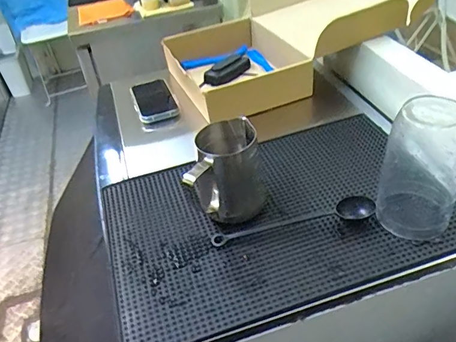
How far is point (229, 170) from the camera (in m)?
0.499
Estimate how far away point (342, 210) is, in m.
0.522
